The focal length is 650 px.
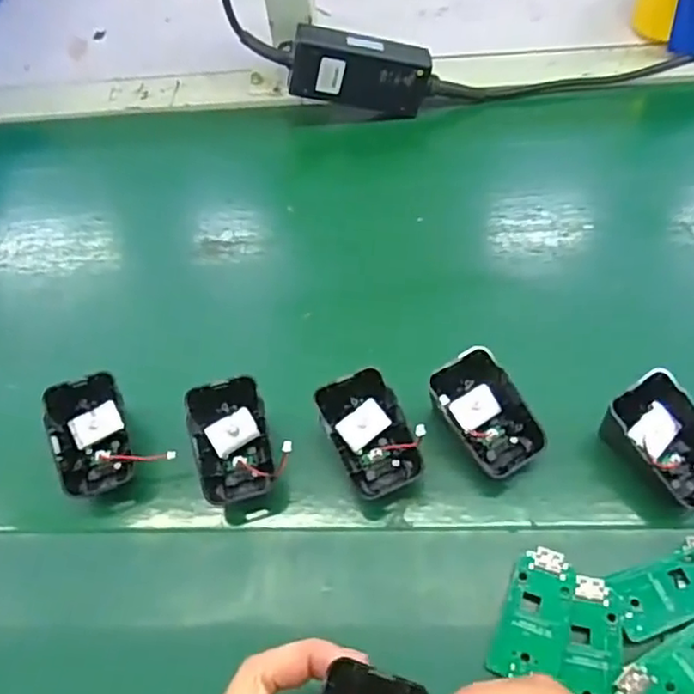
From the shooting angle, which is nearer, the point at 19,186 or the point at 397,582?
the point at 397,582

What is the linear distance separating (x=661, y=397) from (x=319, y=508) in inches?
7.97

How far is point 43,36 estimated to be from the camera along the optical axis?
28.35 inches

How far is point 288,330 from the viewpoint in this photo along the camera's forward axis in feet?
3.426

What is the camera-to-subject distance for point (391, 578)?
334 millimetres

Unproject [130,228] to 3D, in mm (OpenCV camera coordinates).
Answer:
(-339, -186, 1011)

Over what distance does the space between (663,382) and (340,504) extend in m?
0.192

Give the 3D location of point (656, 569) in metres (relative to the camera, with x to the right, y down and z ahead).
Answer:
(0.154, 0.111, 0.321)

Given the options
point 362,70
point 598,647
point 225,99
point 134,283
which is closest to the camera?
point 598,647

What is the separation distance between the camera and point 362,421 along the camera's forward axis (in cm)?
38.0

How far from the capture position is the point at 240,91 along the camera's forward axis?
628mm

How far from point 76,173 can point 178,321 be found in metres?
0.280

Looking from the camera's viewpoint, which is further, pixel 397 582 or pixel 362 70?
pixel 362 70

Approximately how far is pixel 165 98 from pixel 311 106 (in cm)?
14.1

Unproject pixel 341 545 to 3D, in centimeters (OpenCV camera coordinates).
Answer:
(-0.3, 10.6, 34.6)

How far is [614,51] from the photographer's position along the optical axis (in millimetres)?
598

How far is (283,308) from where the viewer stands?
1050 mm

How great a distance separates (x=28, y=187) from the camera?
0.867 m

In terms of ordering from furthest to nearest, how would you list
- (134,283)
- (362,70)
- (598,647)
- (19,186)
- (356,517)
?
(134,283), (19,186), (362,70), (356,517), (598,647)

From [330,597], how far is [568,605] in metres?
0.118

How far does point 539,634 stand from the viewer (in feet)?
1.019

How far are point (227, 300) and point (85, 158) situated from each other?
0.300 metres

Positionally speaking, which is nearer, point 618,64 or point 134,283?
point 618,64
